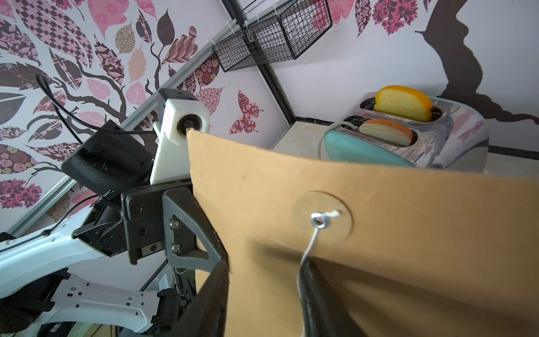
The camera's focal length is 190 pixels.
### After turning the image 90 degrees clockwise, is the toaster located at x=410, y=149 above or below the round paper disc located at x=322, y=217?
Below

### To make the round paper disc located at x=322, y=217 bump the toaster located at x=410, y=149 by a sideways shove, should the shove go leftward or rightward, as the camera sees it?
Rightward

